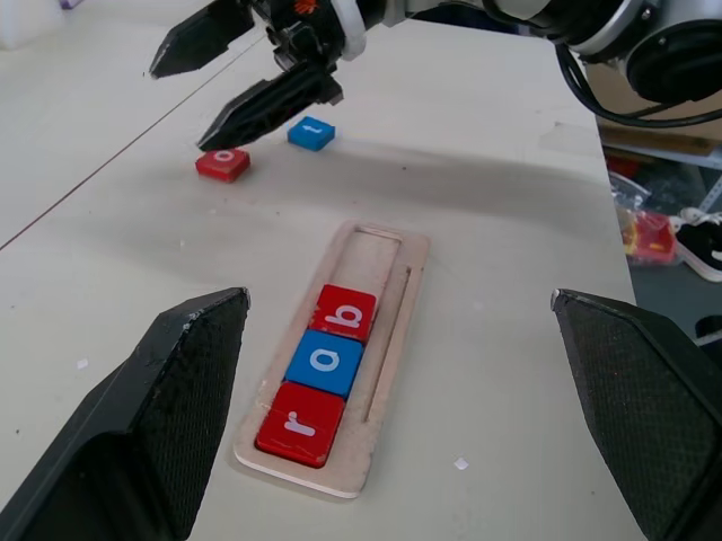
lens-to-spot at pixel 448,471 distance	18.4 centimeters
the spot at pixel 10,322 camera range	21.6 centimeters
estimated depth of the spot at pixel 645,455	6.9 centimeters
